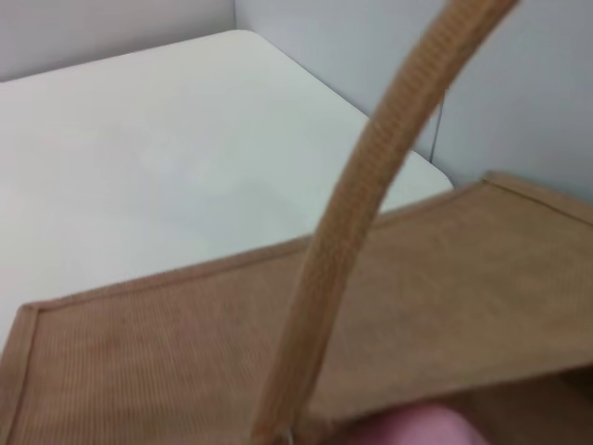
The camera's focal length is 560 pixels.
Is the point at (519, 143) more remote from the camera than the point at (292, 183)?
No
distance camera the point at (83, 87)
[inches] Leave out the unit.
24.8
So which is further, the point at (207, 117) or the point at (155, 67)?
point at (155, 67)
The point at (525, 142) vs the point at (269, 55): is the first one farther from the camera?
No
